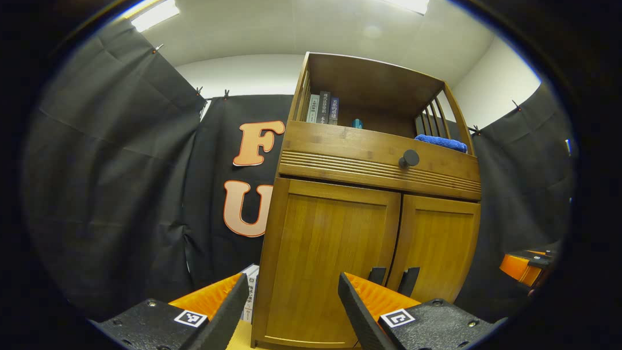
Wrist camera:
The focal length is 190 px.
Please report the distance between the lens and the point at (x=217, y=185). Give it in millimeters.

I'd say 850 mm.

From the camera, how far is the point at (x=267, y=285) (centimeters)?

30 cm, roughly.

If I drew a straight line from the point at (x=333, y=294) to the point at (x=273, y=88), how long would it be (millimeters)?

I get 1308 mm.

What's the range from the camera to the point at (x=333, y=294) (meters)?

0.29 m, roughly.

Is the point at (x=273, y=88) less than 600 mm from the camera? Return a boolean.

False

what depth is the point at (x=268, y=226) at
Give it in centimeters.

I'd estimate 33 cm.

